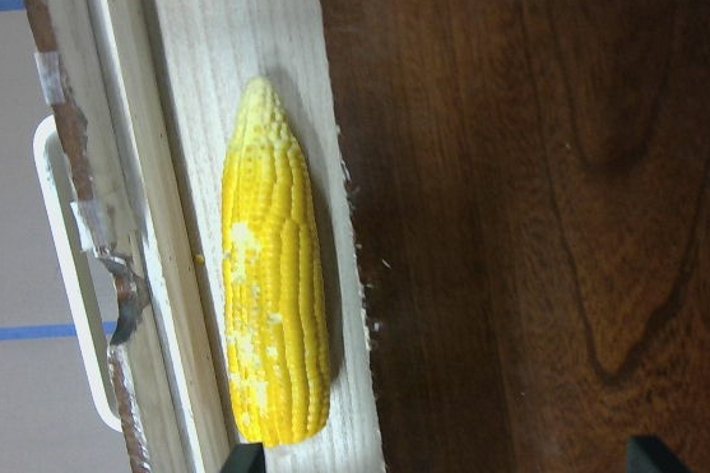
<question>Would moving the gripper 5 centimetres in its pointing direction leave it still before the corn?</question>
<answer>Yes</answer>
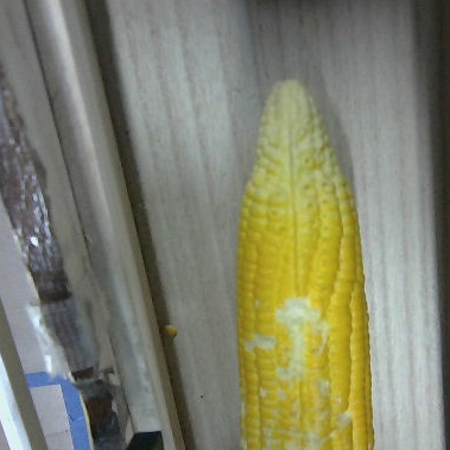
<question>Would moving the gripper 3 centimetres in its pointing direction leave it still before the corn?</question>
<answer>No</answer>
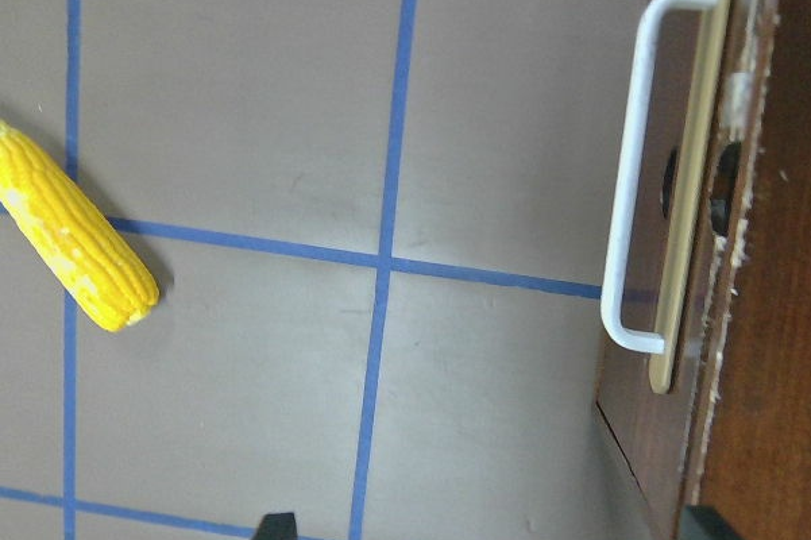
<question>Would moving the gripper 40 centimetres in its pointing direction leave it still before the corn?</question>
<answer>No</answer>
